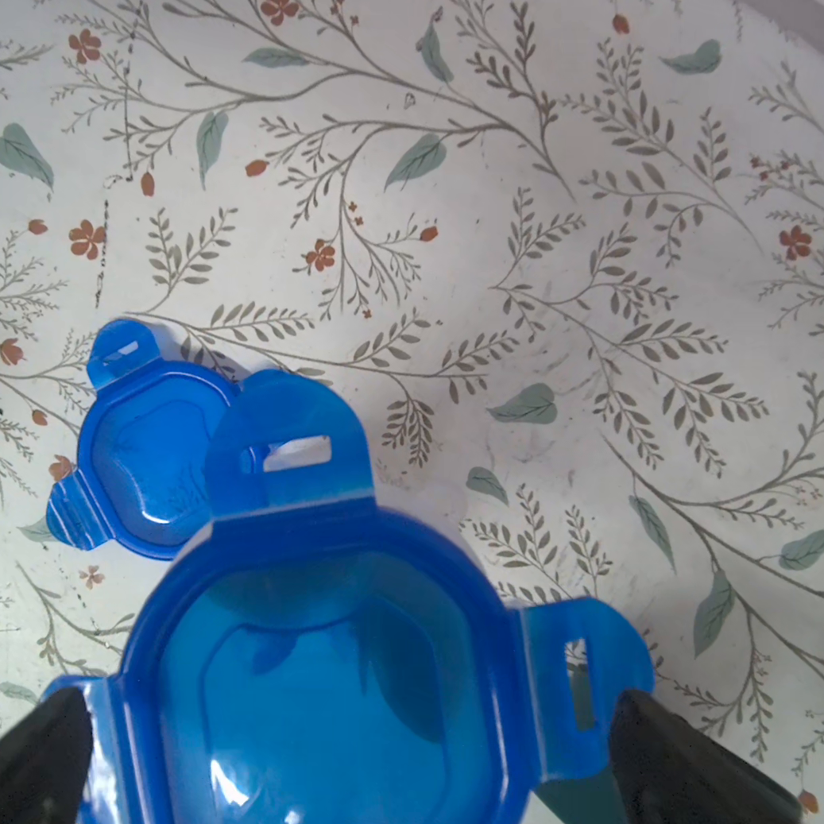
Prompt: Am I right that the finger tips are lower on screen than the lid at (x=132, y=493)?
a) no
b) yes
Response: b) yes

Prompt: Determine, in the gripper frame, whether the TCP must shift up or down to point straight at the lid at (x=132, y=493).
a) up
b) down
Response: b) down

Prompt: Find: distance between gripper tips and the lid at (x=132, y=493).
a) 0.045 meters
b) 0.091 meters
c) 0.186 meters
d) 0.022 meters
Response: c) 0.186 meters

